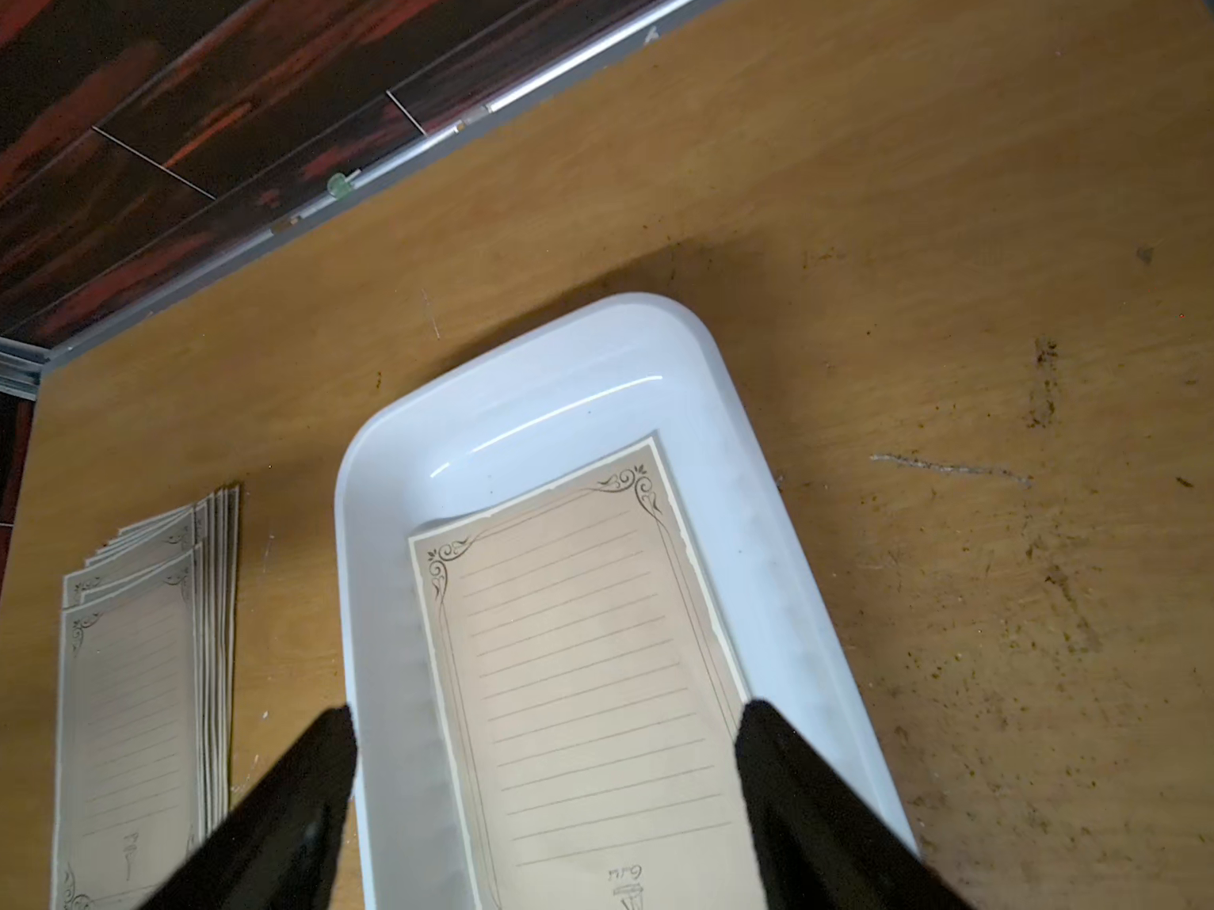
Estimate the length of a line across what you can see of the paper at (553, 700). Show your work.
Physical span ≈ 18.4 cm
Opposite edges: (443, 721), (736, 667)
Apparent span = √((736 - 443)² + (721 - 667)²) = 298 px
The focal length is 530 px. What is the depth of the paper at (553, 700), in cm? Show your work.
Distance from the camera = focal length · physical span / apparent span = 530 · 18.4 / 298 = 32.7 cm
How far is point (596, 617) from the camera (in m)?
0.32
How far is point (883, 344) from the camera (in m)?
0.29
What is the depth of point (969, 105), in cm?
30.0
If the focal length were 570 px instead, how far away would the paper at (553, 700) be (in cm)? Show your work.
Distance from the camera = focal length · physical span / apparent span = 570 · 18.4 / 298 = 35.2 cm
